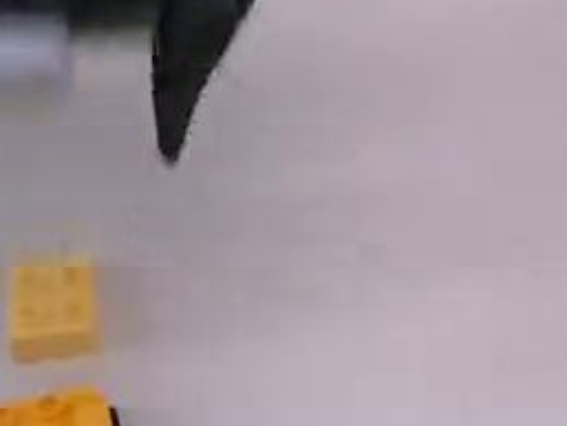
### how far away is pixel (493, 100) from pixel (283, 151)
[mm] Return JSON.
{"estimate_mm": 134}

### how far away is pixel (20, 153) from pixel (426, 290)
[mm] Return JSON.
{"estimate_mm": 203}

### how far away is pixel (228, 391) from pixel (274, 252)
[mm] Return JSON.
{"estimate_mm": 75}

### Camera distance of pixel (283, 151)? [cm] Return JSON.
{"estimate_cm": 45.3}

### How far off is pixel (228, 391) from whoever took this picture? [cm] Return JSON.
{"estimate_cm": 36.4}

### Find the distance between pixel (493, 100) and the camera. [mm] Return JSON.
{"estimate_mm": 498}

